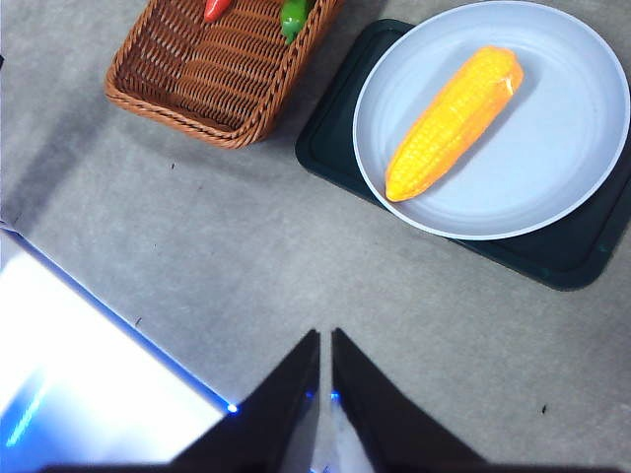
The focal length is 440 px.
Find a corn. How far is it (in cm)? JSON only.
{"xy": [454, 122], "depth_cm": 32.7}
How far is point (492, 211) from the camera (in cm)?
34.2
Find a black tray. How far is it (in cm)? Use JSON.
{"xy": [553, 261], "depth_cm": 32.1}
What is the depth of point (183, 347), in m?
0.401
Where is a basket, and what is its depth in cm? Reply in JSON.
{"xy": [186, 94], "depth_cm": 47.0}
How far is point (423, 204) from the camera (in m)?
0.360
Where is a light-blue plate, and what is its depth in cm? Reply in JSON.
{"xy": [582, 129], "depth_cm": 33.5}
